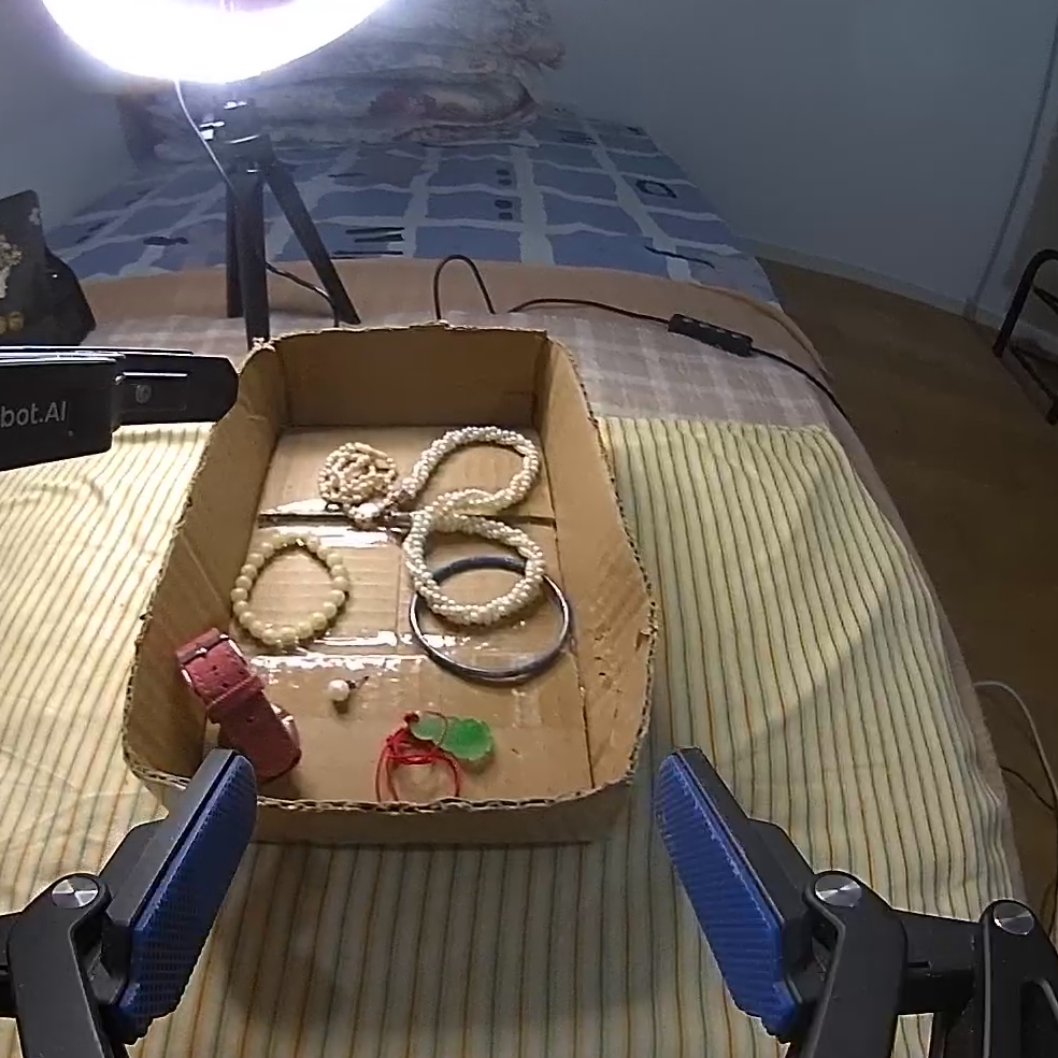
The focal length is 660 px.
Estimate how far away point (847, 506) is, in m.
0.35
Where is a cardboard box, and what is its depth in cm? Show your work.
Pixel: (568, 730)
Edges: (161, 573), (650, 596)
Apparent size = √((650 − 161)² + (596 − 573)²) = 490 px
True size ≈ 18.6 cm
Distance = focal length × true size / apparent size = 660 × 18.6 / 490 = 25.1 cm
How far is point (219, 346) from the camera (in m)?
0.47
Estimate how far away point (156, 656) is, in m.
0.22
